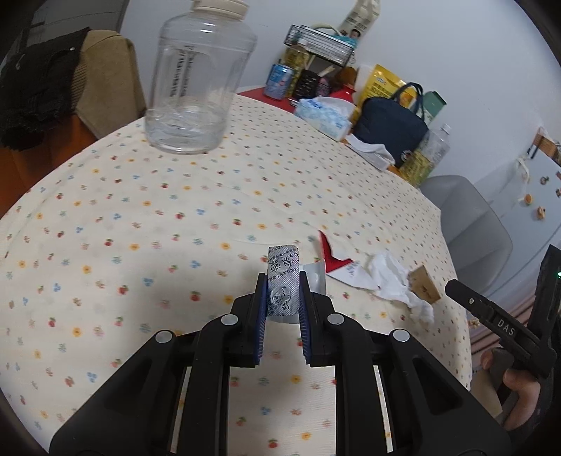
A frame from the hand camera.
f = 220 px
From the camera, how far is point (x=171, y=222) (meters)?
0.179 m
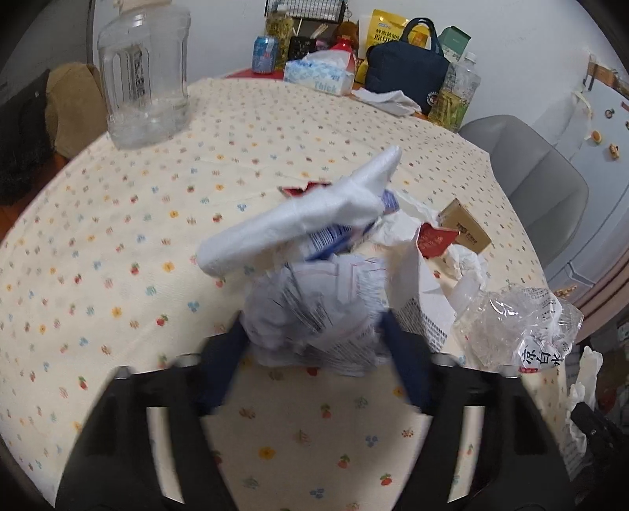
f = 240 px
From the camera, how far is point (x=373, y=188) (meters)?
0.101 m
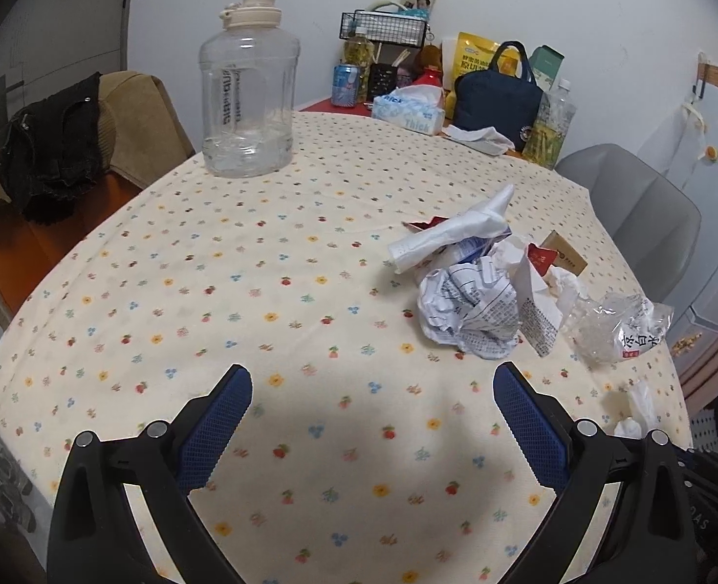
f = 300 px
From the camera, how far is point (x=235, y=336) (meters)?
0.175 m
